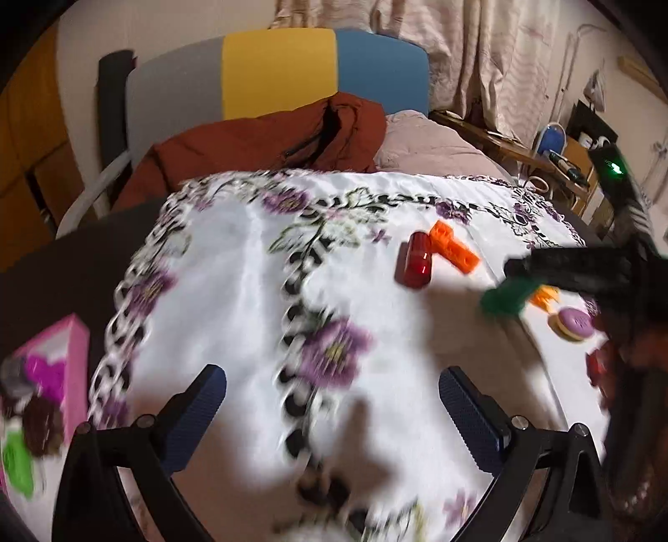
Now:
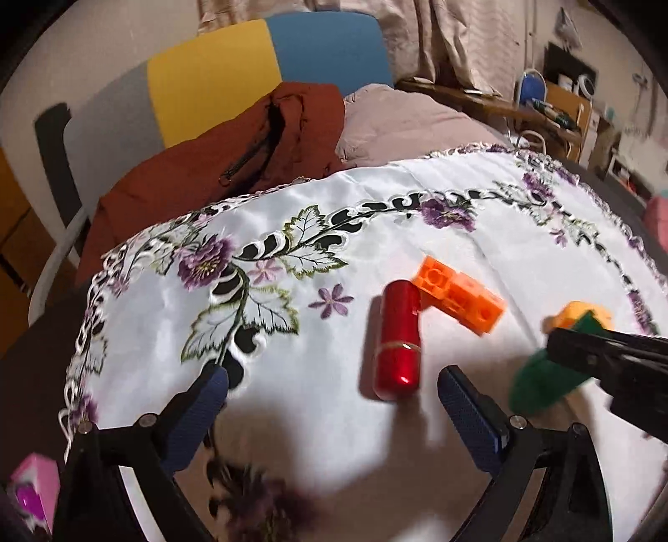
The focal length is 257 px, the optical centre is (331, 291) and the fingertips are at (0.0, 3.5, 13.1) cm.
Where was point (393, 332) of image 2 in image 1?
[417, 250]
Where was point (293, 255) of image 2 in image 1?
[353, 210]
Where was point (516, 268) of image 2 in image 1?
[492, 250]
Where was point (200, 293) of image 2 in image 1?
[286, 217]
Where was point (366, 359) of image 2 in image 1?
[398, 266]
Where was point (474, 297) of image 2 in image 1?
[463, 249]
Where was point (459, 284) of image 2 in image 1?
[455, 241]
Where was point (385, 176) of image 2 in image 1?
[413, 182]
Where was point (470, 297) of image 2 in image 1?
[461, 248]
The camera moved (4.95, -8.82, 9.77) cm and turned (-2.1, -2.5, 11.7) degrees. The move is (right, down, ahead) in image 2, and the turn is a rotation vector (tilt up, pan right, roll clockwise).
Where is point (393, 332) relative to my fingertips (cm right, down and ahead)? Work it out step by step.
Same point in image 1: (417, 250)
Lens distortion: small
Without the rotation = (417, 250) rotated by (2.1, 2.5, -11.7) degrees = (419, 221)
Shift in y = 221 - 332 = -111 px
Pixels from centre = 221 - 291 = -70 px
Depth = (focal length * move down - pixels from centre * move ahead) / shift = (257 * (-8.82) - (-70) * 9.77) / (-111) = (-2266.74 - (-683.9)) / (-111) = -1582.84 / (-111) = 14.3 cm
Right of the camera = (x - centre x) * depth / focal length = (393 - 331) * 14.3 / 257 = 3.4 cm
Down from the camera = (y - centre y) * depth / focal length = (332 - 291) * 14.3 / 257 = 2.3 cm
From the fingertips = (right, down, depth) - fingertips = (3.4, 2.3, 14.3) - (0.0, 3.5, 13.1) = (3.4, -1.2, 1.2) cm
Between the fingers? maybe
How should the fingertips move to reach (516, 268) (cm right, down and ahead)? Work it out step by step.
Same point in image 1: (492, 250)
Lens distortion: too large to triangulate
Depth ~ 18.1 cm
Right of the camera ~ 16.1 cm
Down from the camera ~ -2.0 cm
From the fingertips = (right, down, depth) - fingertips = (16.1, -2.0, 18.1) - (0.0, 3.5, 13.1) = (16.1, -5.5, 5.0) cm
Between the fingers? no
